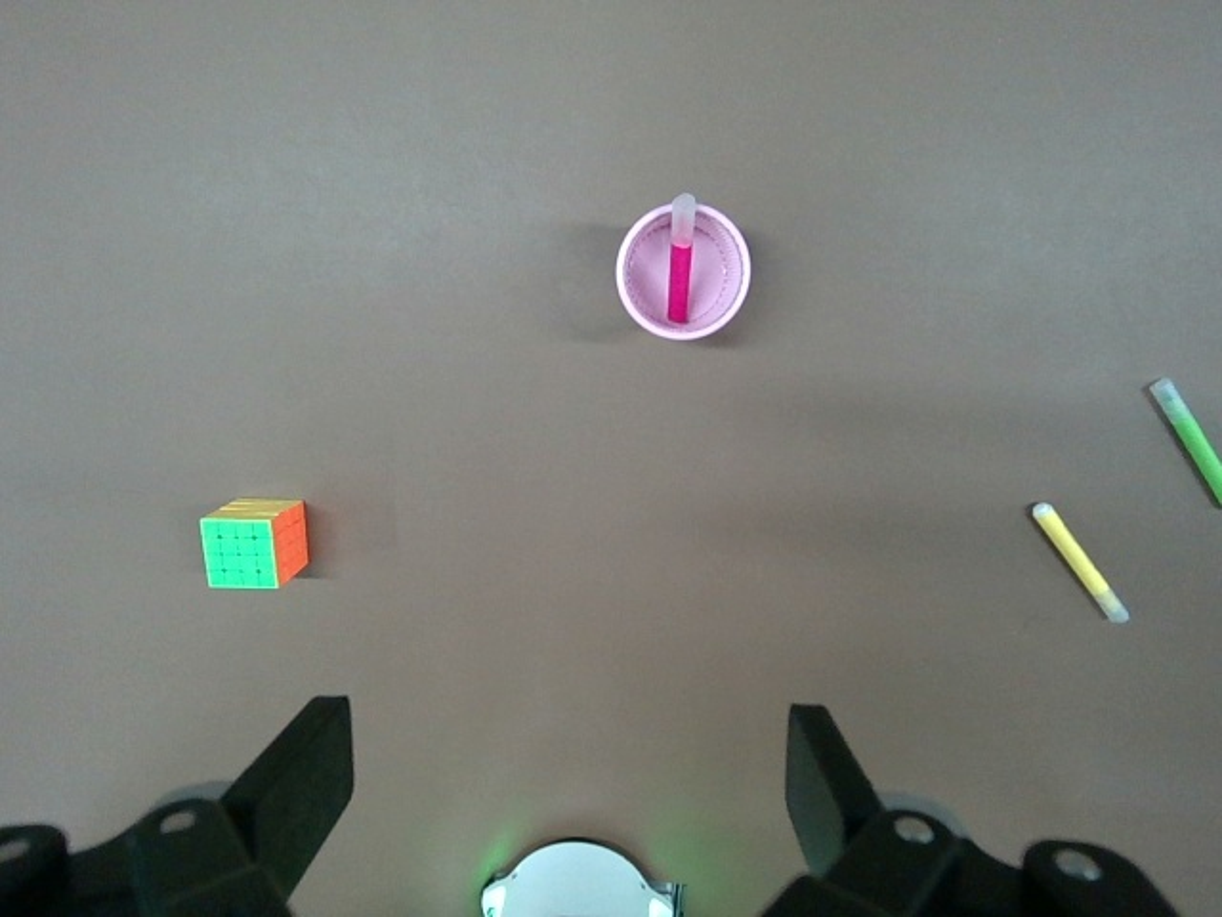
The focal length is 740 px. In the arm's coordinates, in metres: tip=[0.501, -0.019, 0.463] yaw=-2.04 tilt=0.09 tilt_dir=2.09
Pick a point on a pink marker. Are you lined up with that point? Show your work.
Pink marker: at (684, 205)
Spot straight below the gripper: (633, 448)
Gap right in the picture ≈ 0.039 m
Gap up in the picture ≈ 0.175 m
Picture right, in the arm's axes = (cos(yaw), sin(yaw)) = (cos(-2.04), sin(-2.04)) = (-0.452, -0.892)
Picture up, in the arm's axes = (-sin(yaw), cos(yaw)) = (0.892, -0.452)
Move = gap right × picture right + gap up × picture up = 0.039 × (-0.452, -0.892) + 0.175 × (0.892, -0.452) = (0.138, -0.114) m
New position = tip + move = (0.501, -0.019) + (0.138, -0.114) = (0.639, -0.133) m
Distance to move = √(0.138² + (-0.114)²) = 0.179 m
Lined up (within 0.02 m)? 0.179 ≥ 0.02, so no
